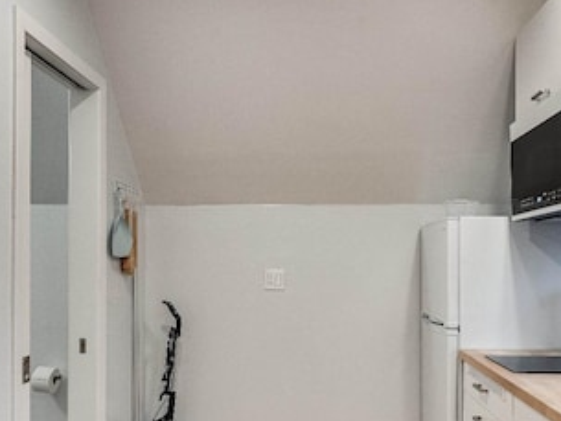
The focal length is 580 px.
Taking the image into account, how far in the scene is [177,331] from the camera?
329 centimetres

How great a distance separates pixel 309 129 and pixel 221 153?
1.64 feet

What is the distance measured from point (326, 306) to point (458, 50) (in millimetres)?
1536

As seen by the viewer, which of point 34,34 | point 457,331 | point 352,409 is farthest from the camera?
point 352,409

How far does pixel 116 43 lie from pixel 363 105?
1.23 metres

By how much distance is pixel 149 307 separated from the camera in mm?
3398

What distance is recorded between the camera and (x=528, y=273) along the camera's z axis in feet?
8.68

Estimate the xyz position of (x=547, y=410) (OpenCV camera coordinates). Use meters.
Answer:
(0.74, 0.56, 1.57)

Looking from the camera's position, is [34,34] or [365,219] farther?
[365,219]

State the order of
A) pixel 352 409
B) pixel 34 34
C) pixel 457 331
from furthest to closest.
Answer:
pixel 352 409, pixel 457 331, pixel 34 34

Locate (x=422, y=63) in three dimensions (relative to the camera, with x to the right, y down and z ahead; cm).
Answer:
(69, -71, 288)

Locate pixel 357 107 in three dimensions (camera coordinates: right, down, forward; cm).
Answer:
(40, -52, 303)

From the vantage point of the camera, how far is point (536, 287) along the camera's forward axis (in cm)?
264

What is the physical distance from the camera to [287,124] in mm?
3099

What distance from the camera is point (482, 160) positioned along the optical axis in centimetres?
317

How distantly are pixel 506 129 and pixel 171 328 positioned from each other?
2143 mm

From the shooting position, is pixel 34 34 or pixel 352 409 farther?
pixel 352 409

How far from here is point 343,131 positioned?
10.2ft

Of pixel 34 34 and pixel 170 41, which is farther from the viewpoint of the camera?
pixel 170 41

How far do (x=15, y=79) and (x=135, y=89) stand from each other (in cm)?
105

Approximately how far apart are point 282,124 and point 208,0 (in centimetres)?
70

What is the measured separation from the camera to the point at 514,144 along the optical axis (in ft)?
8.59

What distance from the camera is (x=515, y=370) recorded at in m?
2.08
